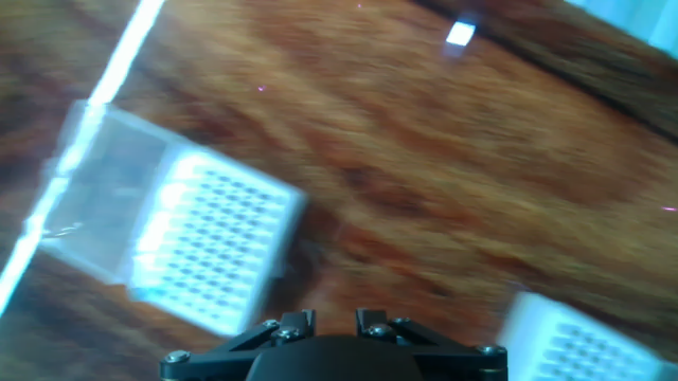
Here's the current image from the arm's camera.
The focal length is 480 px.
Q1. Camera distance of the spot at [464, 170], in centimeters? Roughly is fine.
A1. 40

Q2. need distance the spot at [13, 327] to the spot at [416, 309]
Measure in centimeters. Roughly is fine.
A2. 34

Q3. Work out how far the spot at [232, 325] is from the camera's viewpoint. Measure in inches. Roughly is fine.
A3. 14

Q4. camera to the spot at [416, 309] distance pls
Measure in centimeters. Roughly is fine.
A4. 40

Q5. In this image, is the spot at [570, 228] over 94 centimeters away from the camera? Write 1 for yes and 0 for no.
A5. 0

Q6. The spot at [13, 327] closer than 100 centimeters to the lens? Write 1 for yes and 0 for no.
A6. 1

